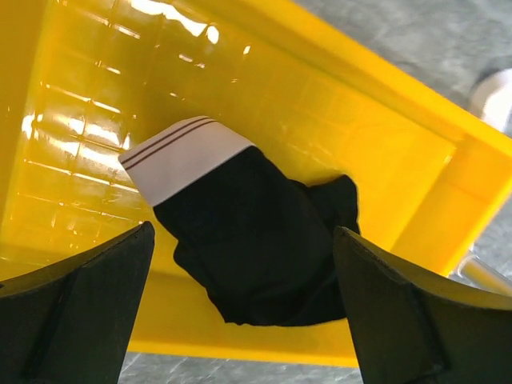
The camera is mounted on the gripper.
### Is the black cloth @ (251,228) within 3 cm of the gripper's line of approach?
no

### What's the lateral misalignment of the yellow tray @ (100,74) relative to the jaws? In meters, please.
The TCP must translate sideways to align with the yellow tray @ (100,74), by 0.093 m to the left.

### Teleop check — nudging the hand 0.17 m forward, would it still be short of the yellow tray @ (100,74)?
no

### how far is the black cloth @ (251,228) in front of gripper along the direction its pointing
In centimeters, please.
Moving straight along its axis, the tool tip reaches the level of the black cloth @ (251,228) after 3.8 cm.

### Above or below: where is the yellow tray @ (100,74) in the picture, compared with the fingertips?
The yellow tray @ (100,74) appears above the fingertips in the picture.

